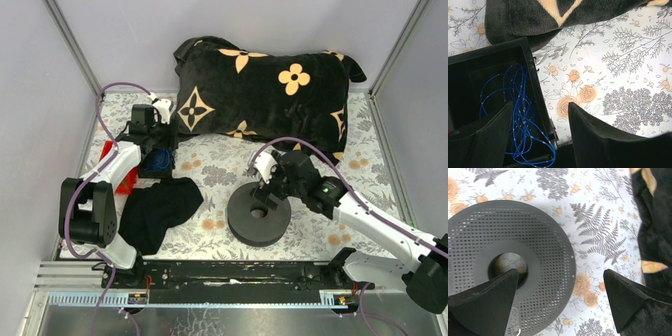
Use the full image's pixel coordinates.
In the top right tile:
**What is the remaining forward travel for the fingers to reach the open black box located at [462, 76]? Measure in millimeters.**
~76 mm.

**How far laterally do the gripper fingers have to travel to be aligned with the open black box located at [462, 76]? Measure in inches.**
4.7 in left.

